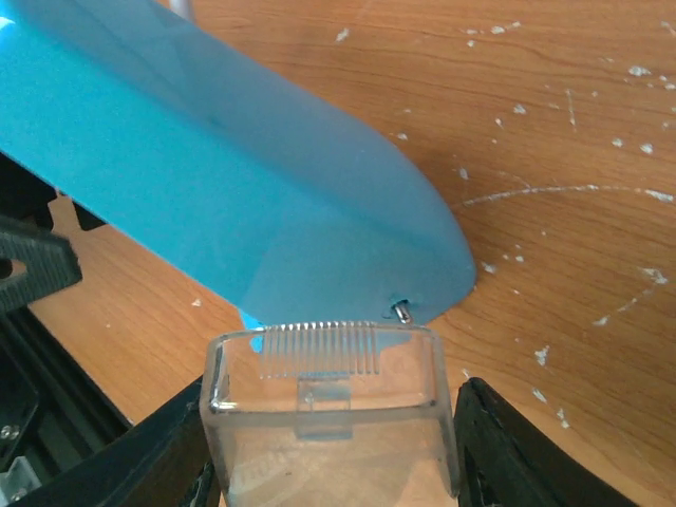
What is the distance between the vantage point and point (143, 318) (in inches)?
12.46

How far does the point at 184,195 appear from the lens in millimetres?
110

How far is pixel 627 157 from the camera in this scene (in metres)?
0.196

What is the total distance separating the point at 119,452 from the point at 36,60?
8.6cm

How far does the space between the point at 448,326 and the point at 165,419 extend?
0.545 ft

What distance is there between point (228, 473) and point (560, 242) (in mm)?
183

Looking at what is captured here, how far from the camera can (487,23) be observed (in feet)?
0.832

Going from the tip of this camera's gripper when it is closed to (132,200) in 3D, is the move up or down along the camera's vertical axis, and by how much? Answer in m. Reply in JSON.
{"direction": "up", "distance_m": 0.046}

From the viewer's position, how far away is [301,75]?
0.315m

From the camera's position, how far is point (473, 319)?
20.7 centimetres

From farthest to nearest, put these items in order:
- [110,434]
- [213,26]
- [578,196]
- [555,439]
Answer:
1. [213,26]
2. [110,434]
3. [578,196]
4. [555,439]

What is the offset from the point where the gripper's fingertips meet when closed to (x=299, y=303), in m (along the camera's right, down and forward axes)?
(-0.014, -0.015, 0.042)

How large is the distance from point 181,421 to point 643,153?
225mm

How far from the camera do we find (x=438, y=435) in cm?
7.9

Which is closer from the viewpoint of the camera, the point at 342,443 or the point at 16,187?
the point at 342,443

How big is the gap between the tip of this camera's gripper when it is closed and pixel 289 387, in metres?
0.023

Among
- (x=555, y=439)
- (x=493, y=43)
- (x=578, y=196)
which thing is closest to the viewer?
(x=555, y=439)

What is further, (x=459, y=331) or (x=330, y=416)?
(x=459, y=331)

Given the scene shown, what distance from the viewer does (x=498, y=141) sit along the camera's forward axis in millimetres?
229

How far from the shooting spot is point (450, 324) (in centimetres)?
21.1

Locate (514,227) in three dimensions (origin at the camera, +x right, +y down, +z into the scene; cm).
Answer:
(9.1, -1.2, 21.1)

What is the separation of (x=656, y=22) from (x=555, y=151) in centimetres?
8.1

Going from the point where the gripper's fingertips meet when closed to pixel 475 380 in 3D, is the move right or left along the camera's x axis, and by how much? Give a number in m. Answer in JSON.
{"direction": "right", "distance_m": 0.029}

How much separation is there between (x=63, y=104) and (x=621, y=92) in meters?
0.239

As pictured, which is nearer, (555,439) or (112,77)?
(112,77)

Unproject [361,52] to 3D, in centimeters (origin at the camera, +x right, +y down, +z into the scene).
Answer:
(1.7, -14.2, 29.4)

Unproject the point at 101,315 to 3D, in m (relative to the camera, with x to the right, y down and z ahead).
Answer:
(-0.195, 0.053, 0.340)
